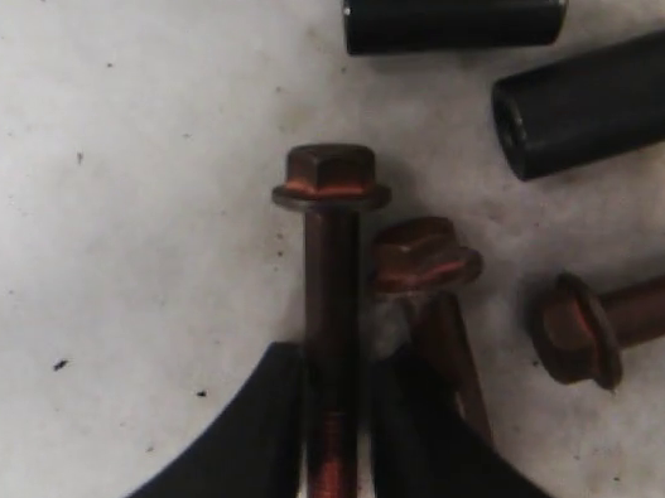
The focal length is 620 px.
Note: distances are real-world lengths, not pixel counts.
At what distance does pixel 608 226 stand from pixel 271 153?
0.063m

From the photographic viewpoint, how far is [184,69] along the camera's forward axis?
4.39 inches

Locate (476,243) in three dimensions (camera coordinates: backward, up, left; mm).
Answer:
(-116, 1, -27)

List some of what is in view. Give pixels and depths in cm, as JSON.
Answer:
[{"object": "desk", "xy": [88, 162], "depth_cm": 11.6}, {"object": "bolt", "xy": [329, 276], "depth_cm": 10.6}]

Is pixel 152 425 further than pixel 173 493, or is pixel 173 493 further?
pixel 152 425

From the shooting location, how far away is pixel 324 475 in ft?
0.373

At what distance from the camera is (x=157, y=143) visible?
0.115m

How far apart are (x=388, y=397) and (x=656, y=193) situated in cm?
6.2

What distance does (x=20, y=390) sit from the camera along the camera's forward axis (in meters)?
0.127

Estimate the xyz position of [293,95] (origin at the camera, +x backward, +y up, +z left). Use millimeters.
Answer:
(-112, 28, 7)

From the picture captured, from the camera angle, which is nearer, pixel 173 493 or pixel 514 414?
pixel 173 493

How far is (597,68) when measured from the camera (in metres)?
0.097

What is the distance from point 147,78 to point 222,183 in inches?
0.92

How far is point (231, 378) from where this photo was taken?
0.409ft

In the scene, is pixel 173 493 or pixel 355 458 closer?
pixel 173 493

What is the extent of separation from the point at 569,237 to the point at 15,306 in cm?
10.7

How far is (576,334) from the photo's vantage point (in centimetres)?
10.7

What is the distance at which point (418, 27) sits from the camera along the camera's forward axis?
0.095m
